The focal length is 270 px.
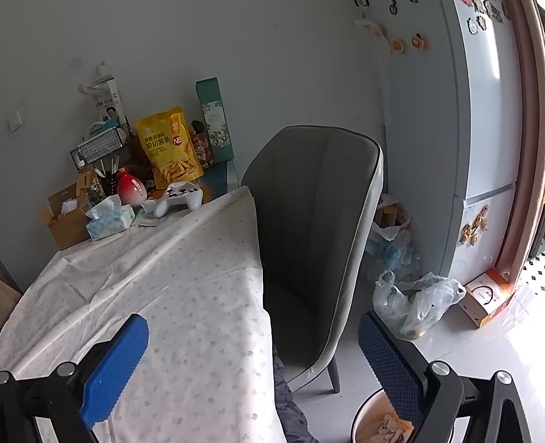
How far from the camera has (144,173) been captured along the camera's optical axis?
1000 millimetres

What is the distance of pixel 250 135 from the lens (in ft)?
3.621

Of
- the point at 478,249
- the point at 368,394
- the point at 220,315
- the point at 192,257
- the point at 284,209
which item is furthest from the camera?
the point at 478,249

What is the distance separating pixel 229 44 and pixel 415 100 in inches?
30.21

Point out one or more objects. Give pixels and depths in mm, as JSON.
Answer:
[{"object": "round trash bin", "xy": [377, 439], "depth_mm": 514}, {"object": "fridge", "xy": [441, 107], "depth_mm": 716}, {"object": "plastic bag", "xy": [411, 301], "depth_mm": 954}, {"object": "grey chair", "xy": [321, 219], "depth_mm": 587}]

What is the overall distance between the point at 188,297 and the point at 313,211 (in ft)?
1.165

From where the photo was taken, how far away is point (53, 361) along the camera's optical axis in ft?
0.995

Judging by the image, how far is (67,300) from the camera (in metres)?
0.452

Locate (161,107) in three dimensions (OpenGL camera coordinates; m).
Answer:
(-0.460, 0.496, -0.985)

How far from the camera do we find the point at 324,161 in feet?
1.935

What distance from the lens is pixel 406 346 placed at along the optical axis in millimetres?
80

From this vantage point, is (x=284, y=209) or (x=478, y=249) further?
(x=478, y=249)

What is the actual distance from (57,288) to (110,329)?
303 mm

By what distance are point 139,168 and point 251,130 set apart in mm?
508

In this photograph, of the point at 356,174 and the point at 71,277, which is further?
the point at 71,277

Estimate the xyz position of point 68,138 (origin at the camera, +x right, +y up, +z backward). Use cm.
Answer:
(-95.9, 42.0, -94.1)

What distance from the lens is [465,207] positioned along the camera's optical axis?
30.20 inches

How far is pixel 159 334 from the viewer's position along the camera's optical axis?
35.0 centimetres
